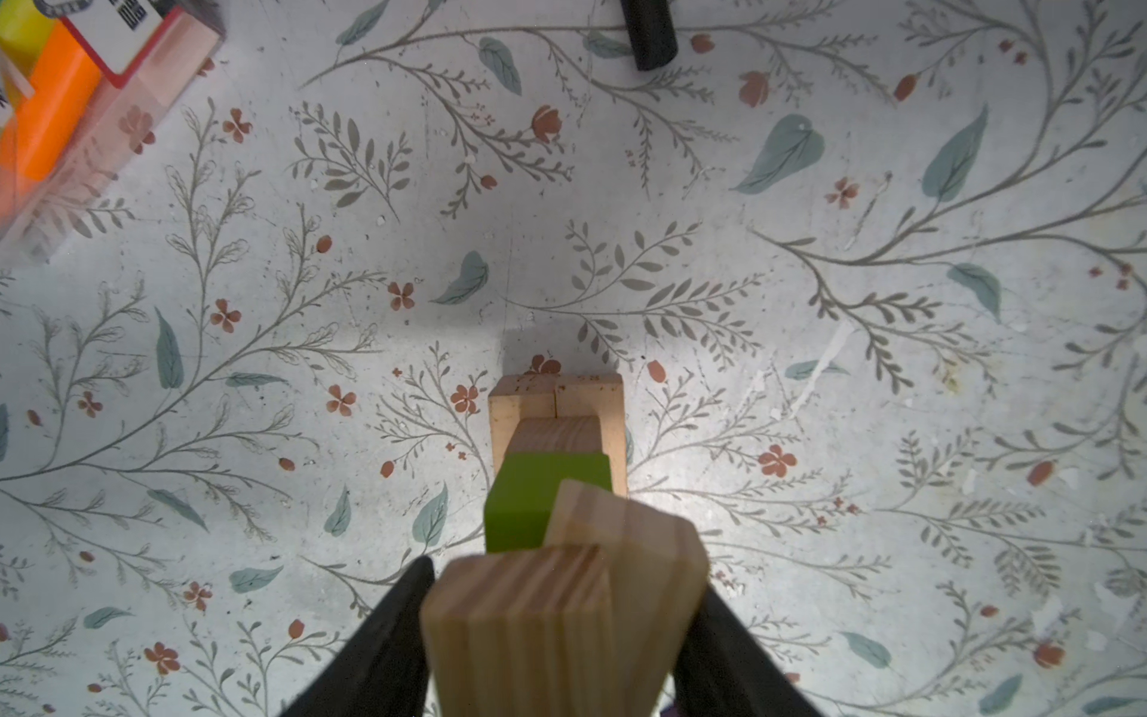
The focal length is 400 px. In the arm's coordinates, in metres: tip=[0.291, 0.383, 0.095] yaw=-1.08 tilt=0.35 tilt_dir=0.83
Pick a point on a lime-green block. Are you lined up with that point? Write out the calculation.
Lime-green block: at (523, 506)
Going straight down, the gripper lands at: (571, 443)
Gap right in the picture ~ -0.005 m
Gap up in the picture ~ 0.018 m, after correcting for the viewing angle (in raw pixels, the point is below the landing spot)
Picture right, in the arm's axes = (cos(yaw), sin(yaw)) = (cos(-1.08), sin(-1.08)) = (0.471, -0.882)
Picture up, in the arm's axes = (-sin(yaw), cos(yaw)) = (0.882, 0.471)
Move = gap right * picture right + gap up * picture up = -0.005 * (0.471, -0.882) + 0.018 * (0.882, 0.471) = (0.014, 0.013) m
New position = tip + move = (0.291, 0.383) + (0.014, 0.013) = (0.305, 0.396) m
Distance to move = sqrt(0.014**2 + 0.013**2) = 0.019 m
Lined up (within 0.02 m)? 0.019 < 0.02, so yes
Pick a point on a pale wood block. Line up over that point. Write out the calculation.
Pale wood block: at (651, 544)
Going straight down, the gripper lands at: (571, 443)
Gap right in the picture ~ 0.021 m
Gap up in the picture ~ 0.022 m, after correcting for the viewing angle (in raw pixels, the point is below the landing spot)
Picture right, in the arm's axes = (cos(yaw), sin(yaw)) = (cos(-1.08), sin(-1.08)) = (0.471, -0.882)
Picture up, in the arm's axes = (-sin(yaw), cos(yaw)) = (0.882, 0.471)
Move = gap right * picture right + gap up * picture up = 0.021 * (0.471, -0.882) + 0.022 * (0.882, 0.471) = (0.029, -0.008) m
New position = tip + move = (0.291, 0.383) + (0.029, -0.008) = (0.320, 0.375) m
Distance to move = sqrt(0.029**2 + (-0.008)**2) = 0.030 m
Lined up to begin with (within 0.02 m)? 0.030 >= 0.02, so no
